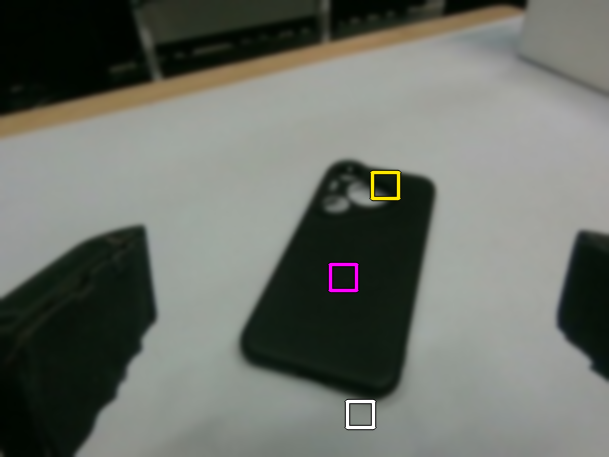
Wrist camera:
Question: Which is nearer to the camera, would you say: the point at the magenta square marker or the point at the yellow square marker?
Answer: point at the magenta square marker

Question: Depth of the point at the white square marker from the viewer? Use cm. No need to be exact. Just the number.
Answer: 18

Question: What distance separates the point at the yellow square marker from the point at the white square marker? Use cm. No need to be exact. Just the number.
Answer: 15

